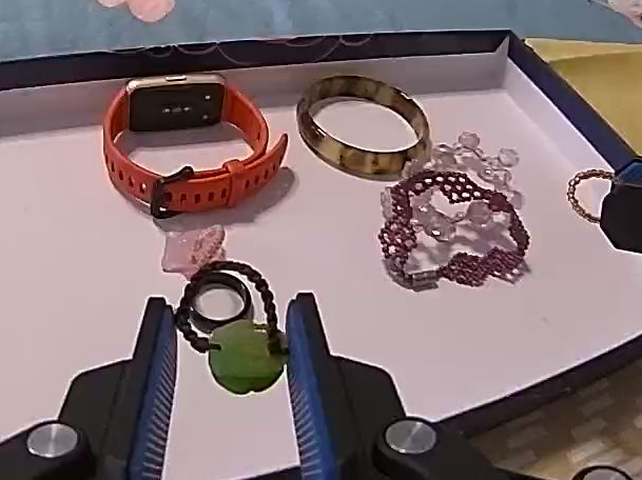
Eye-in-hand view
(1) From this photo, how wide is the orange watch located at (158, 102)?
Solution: approx. 6.8 cm
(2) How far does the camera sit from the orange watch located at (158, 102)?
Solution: approx. 27.0 cm
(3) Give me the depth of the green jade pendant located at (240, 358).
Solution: approx. 13.0 cm
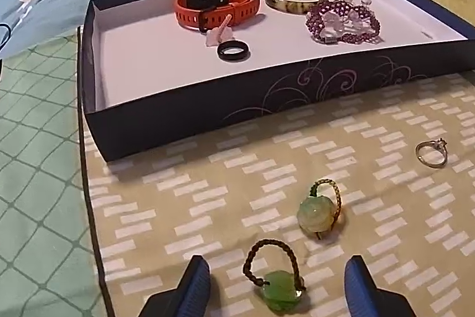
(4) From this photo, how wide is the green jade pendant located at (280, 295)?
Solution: approx. 1.2 cm
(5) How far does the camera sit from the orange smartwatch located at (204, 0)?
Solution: approx. 27.6 cm
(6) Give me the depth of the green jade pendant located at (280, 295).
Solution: approx. 11.8 cm
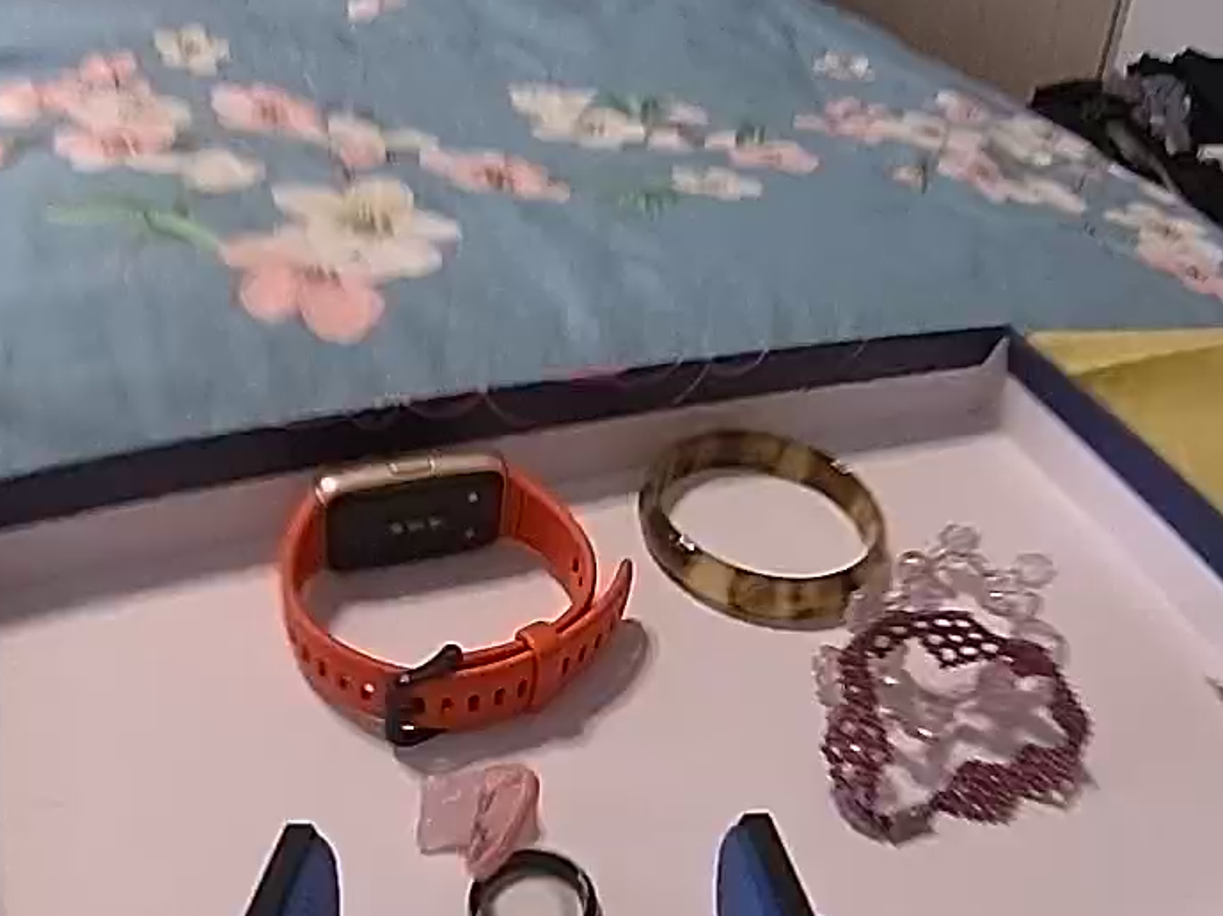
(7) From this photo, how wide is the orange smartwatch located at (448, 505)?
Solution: approx. 6.7 cm
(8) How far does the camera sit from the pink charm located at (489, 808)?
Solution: approx. 19.7 cm
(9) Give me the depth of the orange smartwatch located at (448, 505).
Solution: approx. 24.0 cm
